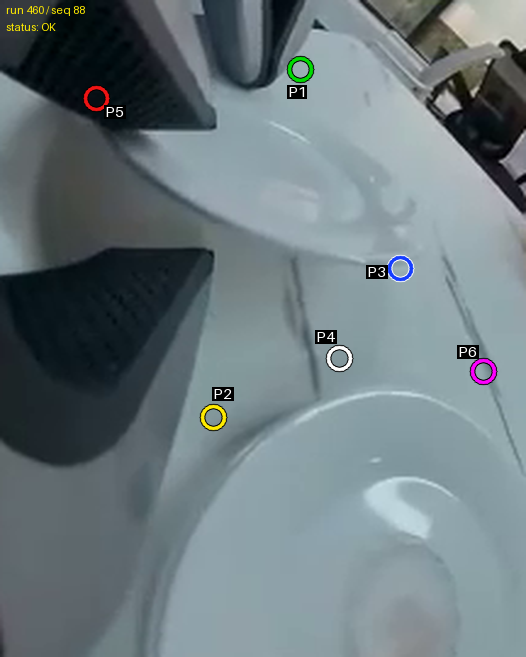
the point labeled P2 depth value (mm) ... 118
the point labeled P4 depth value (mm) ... 149
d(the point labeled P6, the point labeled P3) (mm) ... 76
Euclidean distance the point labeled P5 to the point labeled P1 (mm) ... 222
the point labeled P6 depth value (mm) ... 189
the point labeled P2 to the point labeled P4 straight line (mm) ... 56
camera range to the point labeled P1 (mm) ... 241
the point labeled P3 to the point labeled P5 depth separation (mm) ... 109
